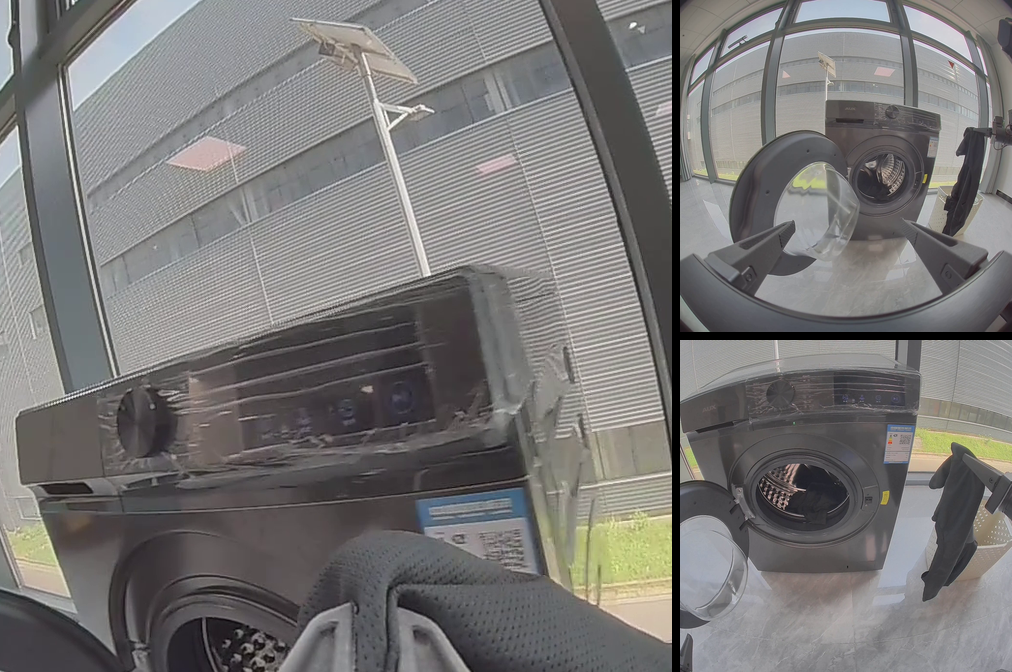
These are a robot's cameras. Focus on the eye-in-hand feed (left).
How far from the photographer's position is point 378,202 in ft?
3.20

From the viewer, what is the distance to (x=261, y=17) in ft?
3.58

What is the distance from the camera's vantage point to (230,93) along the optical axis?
1.15m

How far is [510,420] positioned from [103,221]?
1506 mm

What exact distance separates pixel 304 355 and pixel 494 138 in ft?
2.30

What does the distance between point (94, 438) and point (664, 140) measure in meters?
0.89

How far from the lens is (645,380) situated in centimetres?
74.8

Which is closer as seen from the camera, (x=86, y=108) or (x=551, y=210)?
(x=551, y=210)

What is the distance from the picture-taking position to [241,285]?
1182 millimetres

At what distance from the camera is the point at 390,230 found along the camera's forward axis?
96.5cm

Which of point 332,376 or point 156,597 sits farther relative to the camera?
point 156,597

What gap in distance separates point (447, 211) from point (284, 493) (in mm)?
697

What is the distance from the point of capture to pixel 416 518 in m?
0.30

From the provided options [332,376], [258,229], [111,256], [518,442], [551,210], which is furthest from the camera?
[111,256]

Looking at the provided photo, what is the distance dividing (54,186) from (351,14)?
42.18 inches

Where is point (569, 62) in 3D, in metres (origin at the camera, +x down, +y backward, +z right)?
(-0.426, -0.674, 0.356)

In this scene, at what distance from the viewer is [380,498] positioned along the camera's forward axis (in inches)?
12.27

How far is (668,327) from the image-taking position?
25.42 inches

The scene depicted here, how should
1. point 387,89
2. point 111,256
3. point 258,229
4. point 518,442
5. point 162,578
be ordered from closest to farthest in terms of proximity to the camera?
point 518,442 → point 162,578 → point 387,89 → point 258,229 → point 111,256

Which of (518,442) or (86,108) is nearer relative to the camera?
(518,442)

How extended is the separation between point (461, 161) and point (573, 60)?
0.27 meters

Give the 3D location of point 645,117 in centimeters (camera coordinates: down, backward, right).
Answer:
(-35.4, -68.6, 49.0)

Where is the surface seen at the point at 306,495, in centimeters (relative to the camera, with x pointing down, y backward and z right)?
(11.0, -33.9, -2.1)
